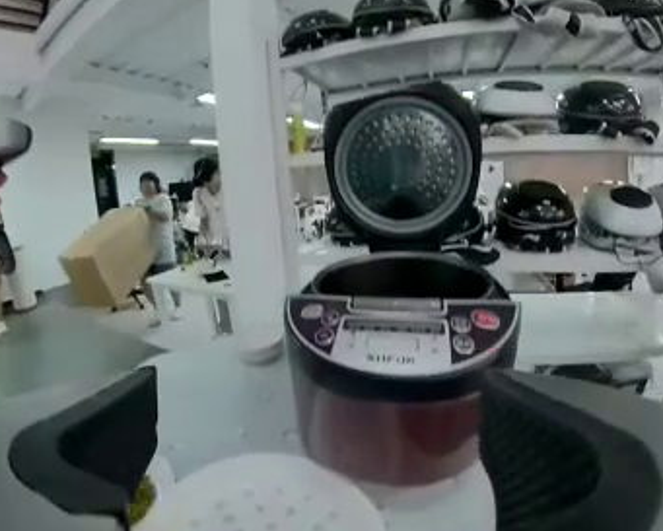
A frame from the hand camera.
Please report the distance between the lens and point (187, 362). Report lengths in cm. Roughly is fine.
=> 54 centimetres
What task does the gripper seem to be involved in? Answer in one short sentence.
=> It seems to be working with an open rice cooker on a table.
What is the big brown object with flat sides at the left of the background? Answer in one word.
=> Box
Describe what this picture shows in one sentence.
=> Two dark gripper fingers frame an open rice cooker on a white table, with shelves of more appliances behind it and people near a large cardboard box in the background.
